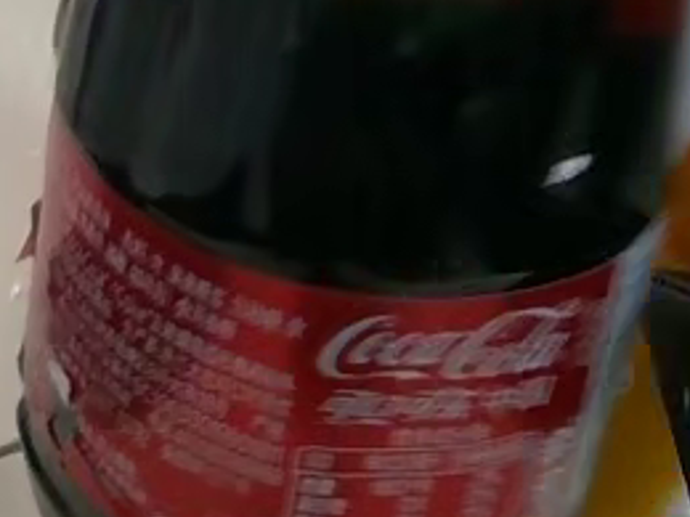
### Guess how far pixel [489, 510] is from the lens.
8.6cm.

### I'm wondering how far the cola bottle near [359, 242] is from pixel [489, 510].
2.9cm.

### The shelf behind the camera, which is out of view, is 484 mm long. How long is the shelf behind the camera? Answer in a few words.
484 mm long

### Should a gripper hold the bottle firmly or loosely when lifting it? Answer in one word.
Firmly

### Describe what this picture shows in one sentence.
A blurry close-up shows a bottle of dark liquid with a red Coca-Cola label covered in pale print, with something yellow-orange and something black at the right edge.

### ok so pixel [72, 481] and the cola bottle near [359, 242], which one is further away from the camera in this shot
Pixel [72, 481].

### Depth reading at pixel [203, 459]?
7.9cm.

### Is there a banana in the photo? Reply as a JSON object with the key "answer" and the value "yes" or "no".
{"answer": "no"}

